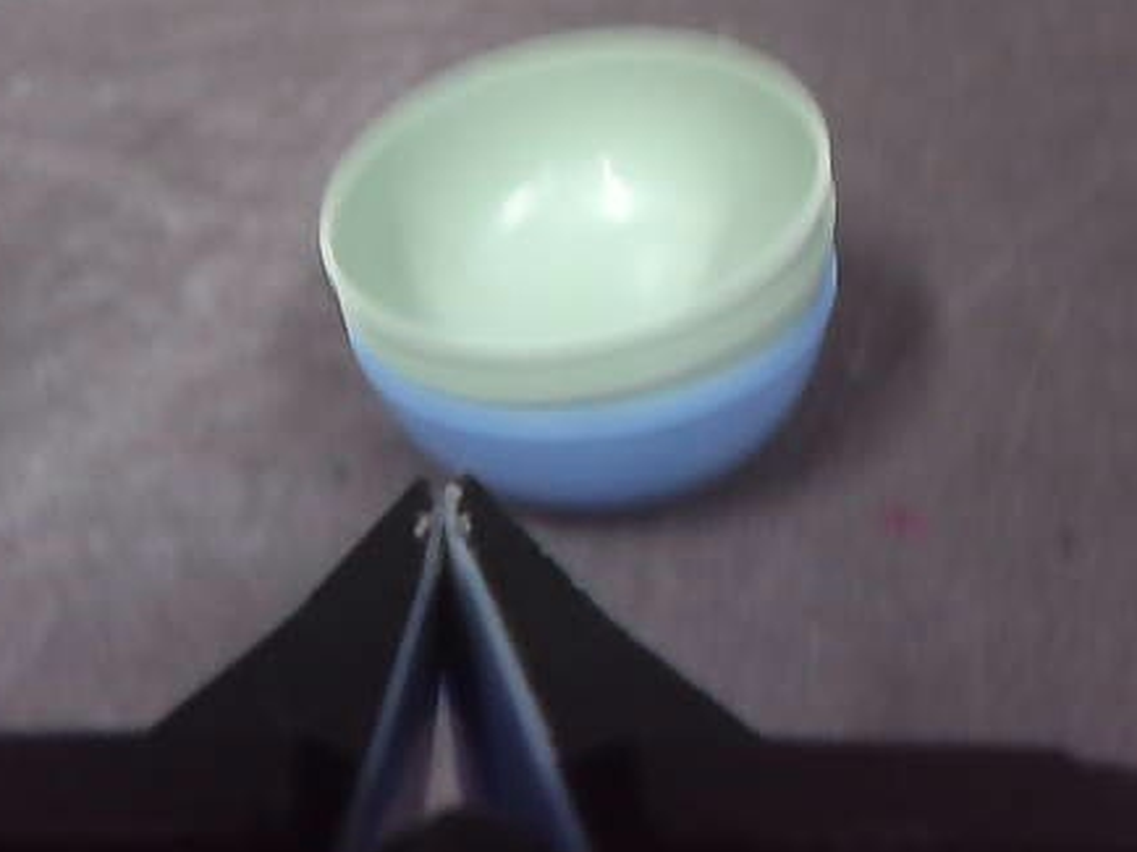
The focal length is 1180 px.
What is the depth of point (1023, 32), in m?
0.523
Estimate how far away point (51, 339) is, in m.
0.465
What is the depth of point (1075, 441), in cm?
31.8
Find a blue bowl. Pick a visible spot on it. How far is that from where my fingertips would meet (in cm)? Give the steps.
Where the fingertips would meet: pixel (444, 509), depth: about 13.4 cm
Blue bowl: pixel (643, 449), depth: about 28.6 cm
Forward = object depth - fingertip depth = 28.6 - 13.4 = 15.2 cm
Right of the fingertips: about 4.8 cm
Down from the fingertips: about 1.5 cm
Straight-line distance = sqrt(forward^2 + right^2 + down^2) = sqrt(15.2^2 + 4.8^2 + 1.5^2) = 16.0 cm
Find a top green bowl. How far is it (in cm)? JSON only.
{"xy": [590, 218], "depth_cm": 38.5}
